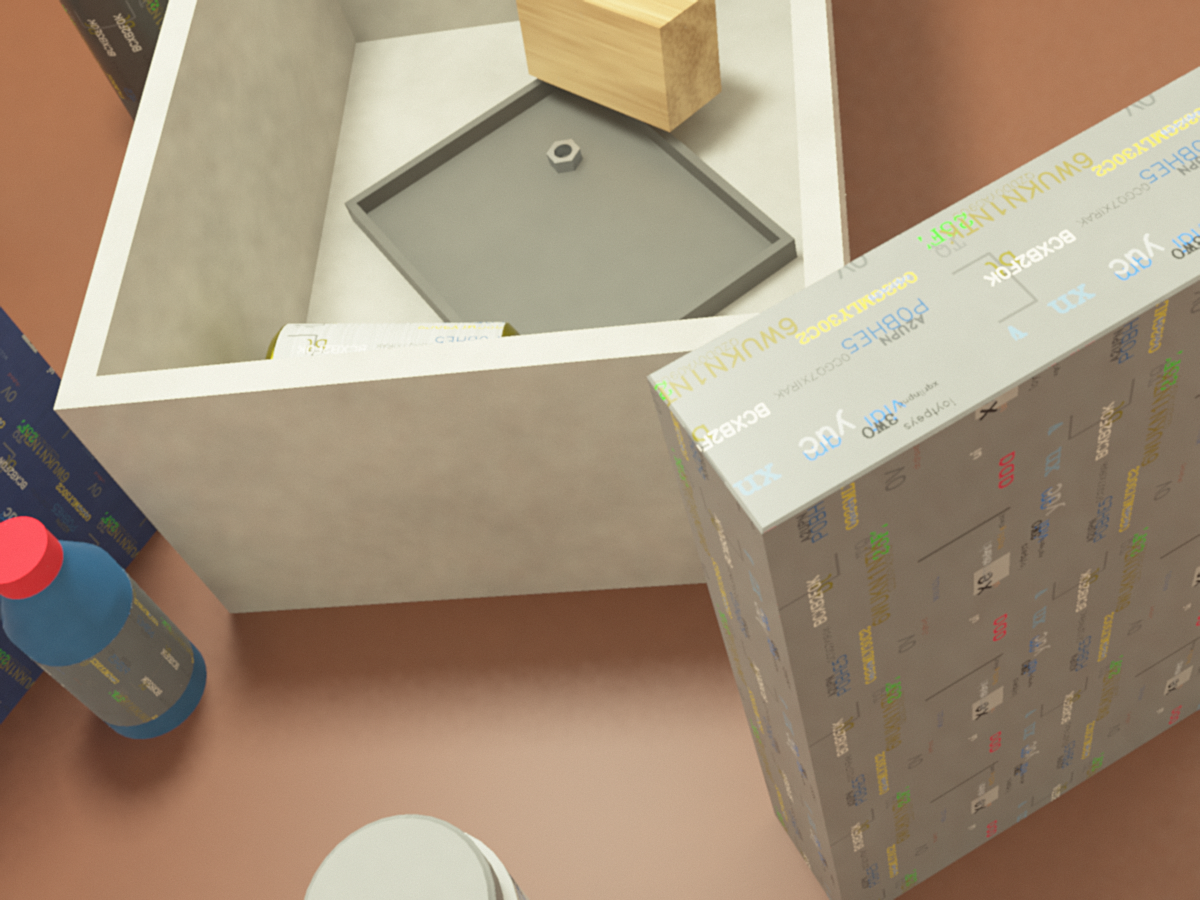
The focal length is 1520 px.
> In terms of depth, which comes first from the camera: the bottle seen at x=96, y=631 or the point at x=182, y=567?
the bottle seen at x=96, y=631
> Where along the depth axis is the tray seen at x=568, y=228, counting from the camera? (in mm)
802 millimeters
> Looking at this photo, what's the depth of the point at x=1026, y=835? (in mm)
587 millimeters
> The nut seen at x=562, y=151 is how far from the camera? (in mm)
829 millimeters
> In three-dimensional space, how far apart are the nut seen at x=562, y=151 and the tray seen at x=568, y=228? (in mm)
54 millimeters
